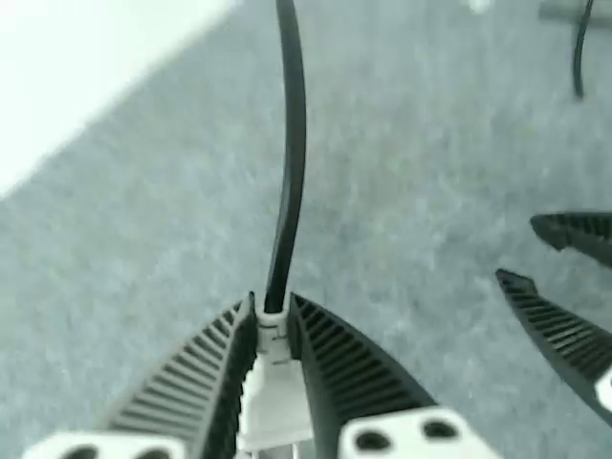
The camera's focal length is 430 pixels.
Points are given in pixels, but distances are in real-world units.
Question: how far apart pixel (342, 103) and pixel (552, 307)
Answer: around 19.5 cm

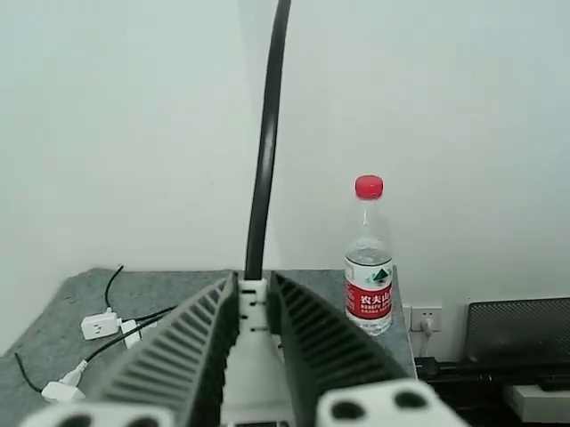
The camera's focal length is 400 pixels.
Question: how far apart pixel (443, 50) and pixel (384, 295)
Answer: around 32.4 cm

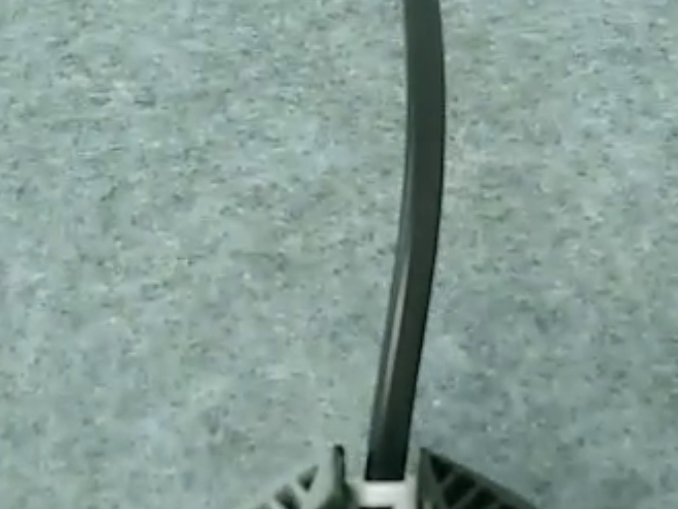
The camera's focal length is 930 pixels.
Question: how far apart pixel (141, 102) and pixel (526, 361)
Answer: around 11.7 cm

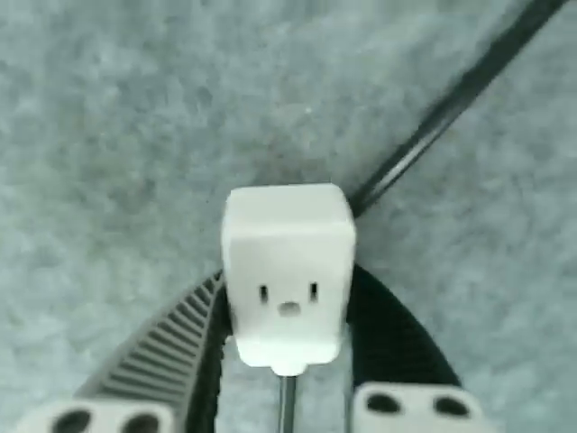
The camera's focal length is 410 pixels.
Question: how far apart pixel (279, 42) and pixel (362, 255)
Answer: around 6.9 cm

